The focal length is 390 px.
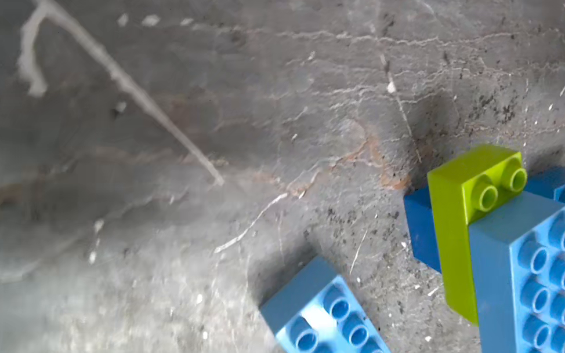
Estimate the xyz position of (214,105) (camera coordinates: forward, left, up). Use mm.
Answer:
(134, 21, 21)

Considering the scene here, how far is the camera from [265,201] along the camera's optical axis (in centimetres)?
14.7

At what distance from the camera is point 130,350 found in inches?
5.49

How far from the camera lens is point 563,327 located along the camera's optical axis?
13.4 centimetres

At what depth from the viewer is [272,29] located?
5.33 inches

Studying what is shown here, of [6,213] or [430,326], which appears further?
[430,326]

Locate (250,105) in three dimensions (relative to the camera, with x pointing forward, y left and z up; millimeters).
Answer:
(138, 10, 22)

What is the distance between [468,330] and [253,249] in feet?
0.469

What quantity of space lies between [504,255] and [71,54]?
0.144m

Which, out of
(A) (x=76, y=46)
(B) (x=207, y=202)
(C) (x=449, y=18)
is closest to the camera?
(A) (x=76, y=46)

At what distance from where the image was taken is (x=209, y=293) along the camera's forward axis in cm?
14.5

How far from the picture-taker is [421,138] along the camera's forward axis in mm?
167

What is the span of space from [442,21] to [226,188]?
0.359 feet

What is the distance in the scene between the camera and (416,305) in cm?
18.7

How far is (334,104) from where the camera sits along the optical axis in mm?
149

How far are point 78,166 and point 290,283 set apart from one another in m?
0.082

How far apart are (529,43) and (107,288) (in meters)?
0.206

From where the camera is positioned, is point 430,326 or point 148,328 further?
point 430,326

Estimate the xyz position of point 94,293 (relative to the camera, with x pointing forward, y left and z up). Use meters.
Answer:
(0.132, 0.059, -0.035)

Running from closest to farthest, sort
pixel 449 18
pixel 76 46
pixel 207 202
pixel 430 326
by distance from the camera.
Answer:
1. pixel 76 46
2. pixel 207 202
3. pixel 449 18
4. pixel 430 326

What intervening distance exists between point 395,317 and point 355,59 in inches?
4.55

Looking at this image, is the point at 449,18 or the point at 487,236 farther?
the point at 449,18

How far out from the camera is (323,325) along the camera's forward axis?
144mm
